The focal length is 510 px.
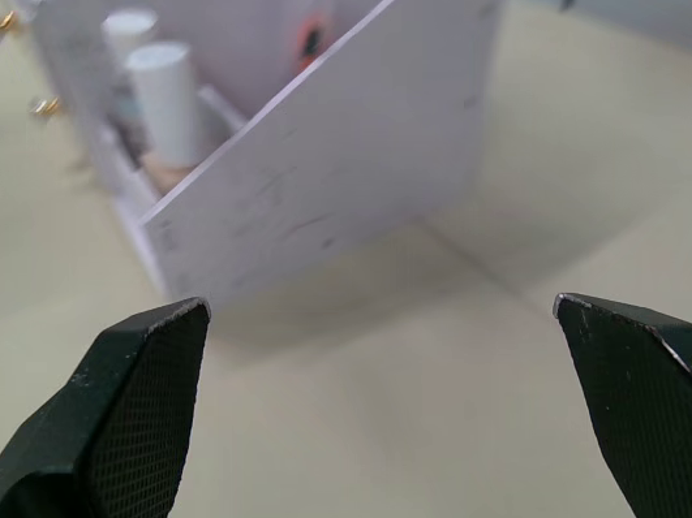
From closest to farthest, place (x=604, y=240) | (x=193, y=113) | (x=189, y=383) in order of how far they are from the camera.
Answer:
(x=189, y=383) → (x=193, y=113) → (x=604, y=240)

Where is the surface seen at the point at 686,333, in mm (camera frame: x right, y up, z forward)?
(48, -11, 72)

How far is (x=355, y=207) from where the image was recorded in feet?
0.89

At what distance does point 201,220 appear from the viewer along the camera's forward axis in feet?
0.72

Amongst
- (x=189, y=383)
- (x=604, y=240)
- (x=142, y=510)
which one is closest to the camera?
(x=142, y=510)

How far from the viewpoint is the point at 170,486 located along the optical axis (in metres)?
0.08

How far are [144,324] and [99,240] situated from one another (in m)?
0.22

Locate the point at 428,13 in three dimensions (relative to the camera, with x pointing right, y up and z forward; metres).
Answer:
(0.036, 0.107, 0.225)

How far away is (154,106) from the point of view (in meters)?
0.20

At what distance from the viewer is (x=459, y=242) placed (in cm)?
27.1

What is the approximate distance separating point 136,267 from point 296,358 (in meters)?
0.10

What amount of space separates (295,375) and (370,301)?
52 mm

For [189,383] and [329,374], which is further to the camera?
[329,374]

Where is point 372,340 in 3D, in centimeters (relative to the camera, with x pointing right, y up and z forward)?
(1.2, -3.6, 22.5)

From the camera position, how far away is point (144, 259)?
0.854 feet

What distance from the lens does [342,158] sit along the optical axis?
24.6cm

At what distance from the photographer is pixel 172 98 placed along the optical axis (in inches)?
7.87

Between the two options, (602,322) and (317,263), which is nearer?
(602,322)

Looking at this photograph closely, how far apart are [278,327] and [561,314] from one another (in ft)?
0.48

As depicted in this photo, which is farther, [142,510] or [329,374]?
[329,374]

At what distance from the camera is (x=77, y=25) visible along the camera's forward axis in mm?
246
